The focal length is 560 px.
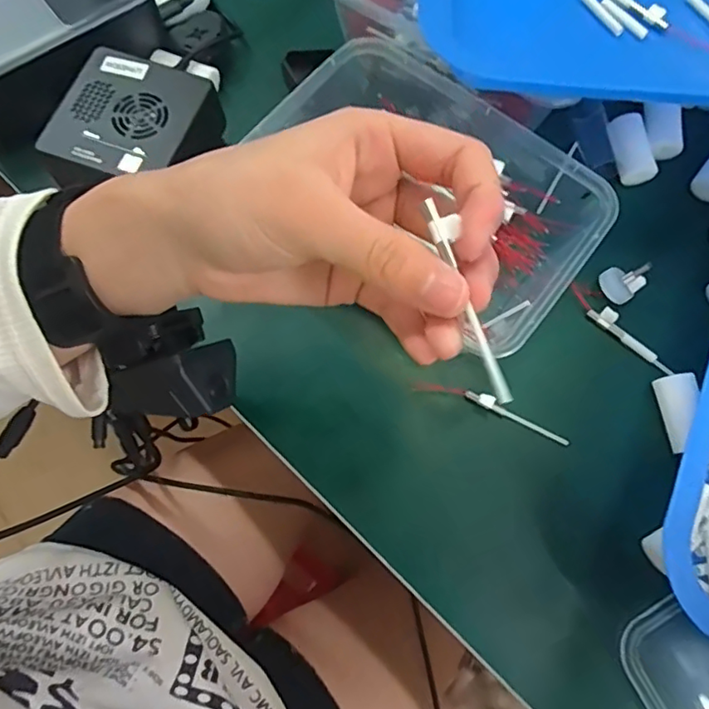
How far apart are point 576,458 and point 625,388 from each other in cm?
4.9

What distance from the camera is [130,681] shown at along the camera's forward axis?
1.177 ft

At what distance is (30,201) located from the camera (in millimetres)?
222

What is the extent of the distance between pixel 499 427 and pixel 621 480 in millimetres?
67

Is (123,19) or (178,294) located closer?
(178,294)

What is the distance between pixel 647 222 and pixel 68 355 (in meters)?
0.336

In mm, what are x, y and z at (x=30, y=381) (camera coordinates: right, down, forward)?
(-133, 11, 232)

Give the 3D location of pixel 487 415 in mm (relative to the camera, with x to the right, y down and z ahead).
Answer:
(74, 34, 312)

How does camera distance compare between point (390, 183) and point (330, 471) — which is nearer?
point (390, 183)

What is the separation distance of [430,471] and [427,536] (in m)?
0.036

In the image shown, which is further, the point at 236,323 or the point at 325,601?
the point at 325,601

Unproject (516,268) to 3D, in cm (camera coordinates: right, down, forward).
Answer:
(9.1, -4.8, 31.7)

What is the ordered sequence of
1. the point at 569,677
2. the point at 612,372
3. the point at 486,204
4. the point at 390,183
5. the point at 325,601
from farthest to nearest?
the point at 325,601, the point at 612,372, the point at 569,677, the point at 390,183, the point at 486,204

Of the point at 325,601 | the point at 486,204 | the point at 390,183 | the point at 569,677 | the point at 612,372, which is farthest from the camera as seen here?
the point at 325,601

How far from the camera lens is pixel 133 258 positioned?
0.201 m

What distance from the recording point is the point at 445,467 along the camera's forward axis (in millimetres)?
316

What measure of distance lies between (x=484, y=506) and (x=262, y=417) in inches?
5.22

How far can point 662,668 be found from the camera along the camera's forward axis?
0.886 ft

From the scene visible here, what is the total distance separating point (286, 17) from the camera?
398 millimetres

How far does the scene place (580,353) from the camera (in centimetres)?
32.3

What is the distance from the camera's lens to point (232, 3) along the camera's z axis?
379 mm

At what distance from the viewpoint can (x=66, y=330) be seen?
22.1cm

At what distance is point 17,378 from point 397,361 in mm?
187
